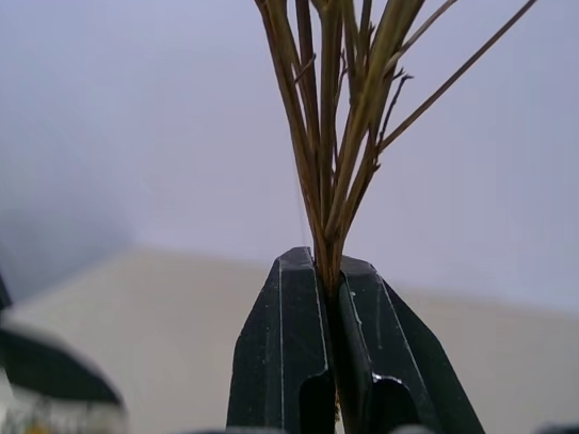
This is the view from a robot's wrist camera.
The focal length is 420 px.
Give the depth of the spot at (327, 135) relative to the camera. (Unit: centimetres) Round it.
Approximately 8 centimetres
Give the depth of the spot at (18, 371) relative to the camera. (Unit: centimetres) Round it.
Approximately 17 centimetres
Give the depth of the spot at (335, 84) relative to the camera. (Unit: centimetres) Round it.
Approximately 7 centimetres
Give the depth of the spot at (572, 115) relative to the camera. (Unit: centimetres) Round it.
Approximately 45 centimetres
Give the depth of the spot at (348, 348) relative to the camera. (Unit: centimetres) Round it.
Approximately 7 centimetres
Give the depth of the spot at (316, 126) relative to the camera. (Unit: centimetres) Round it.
Approximately 8 centimetres
